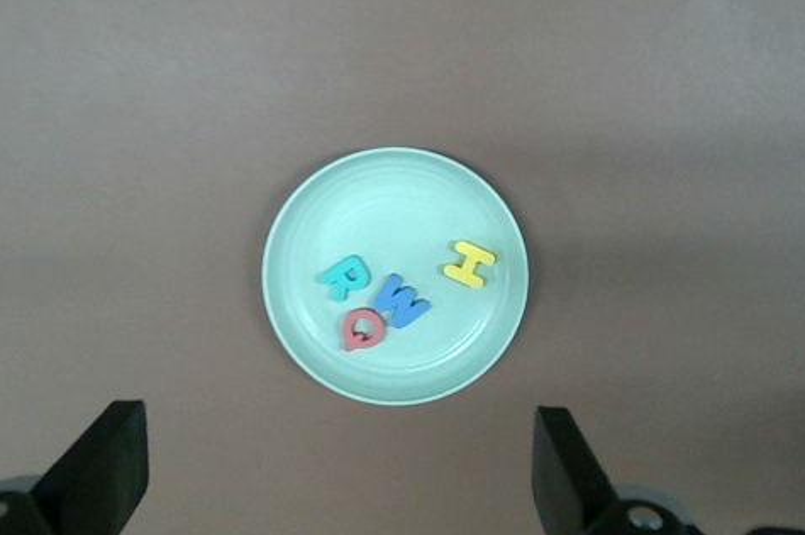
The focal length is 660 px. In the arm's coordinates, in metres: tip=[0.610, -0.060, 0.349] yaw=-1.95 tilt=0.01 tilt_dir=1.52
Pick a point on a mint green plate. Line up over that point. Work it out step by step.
Mint green plate: at (395, 209)
Where the gripper would land: (375, 230)
Error right in the image ≈ 0.015 m
Error up in the image ≈ 0.017 m
Image right, in the arm's axes = (cos(yaw), sin(yaw)) = (cos(-1.95), sin(-1.95)) = (-0.370, -0.929)
Image up, in the arm's axes = (-sin(yaw), cos(yaw)) = (0.929, -0.370)
Move = error right × image right + error up × image up = 0.015 × (-0.370, -0.929) + 0.017 × (0.929, -0.370) = (0.010, -0.020) m
Goal = tip + move = (0.610, -0.060) + (0.010, -0.020) = (0.620, -0.080) m
Length of the move = √(0.010² + (-0.020)²) = 0.022 m
Lined up already (within 0.02 m)? 0.022 ≥ 0.02, so no
